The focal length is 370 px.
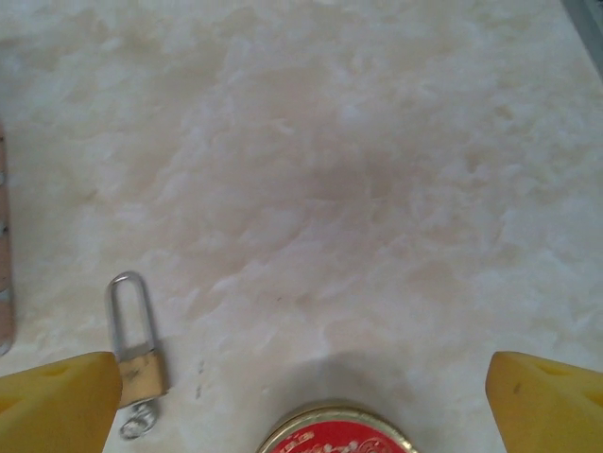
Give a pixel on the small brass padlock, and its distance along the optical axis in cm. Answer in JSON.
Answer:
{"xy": [139, 371], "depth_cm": 21.4}

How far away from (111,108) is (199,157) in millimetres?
83

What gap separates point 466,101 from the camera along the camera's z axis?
0.272 m

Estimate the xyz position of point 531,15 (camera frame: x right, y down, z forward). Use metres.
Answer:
(0.181, -0.166, 0.292)

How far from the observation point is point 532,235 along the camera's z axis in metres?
0.241

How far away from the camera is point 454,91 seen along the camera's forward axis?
275 mm

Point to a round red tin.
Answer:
(334, 444)

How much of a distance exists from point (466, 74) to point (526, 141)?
0.067m

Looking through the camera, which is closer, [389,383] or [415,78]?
[389,383]

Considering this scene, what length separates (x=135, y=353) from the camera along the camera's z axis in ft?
0.753

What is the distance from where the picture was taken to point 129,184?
0.862 ft

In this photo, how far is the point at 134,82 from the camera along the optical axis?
0.942 feet

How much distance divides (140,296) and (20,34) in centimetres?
24.8

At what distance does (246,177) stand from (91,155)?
117 millimetres

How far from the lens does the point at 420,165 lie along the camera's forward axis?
25.9cm

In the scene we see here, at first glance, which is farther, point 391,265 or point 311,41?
point 311,41

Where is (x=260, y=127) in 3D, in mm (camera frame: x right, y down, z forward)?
(-30, -72, 272)

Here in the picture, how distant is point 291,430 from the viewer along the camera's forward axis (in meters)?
0.179

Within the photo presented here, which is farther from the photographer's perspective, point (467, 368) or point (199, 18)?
point (199, 18)
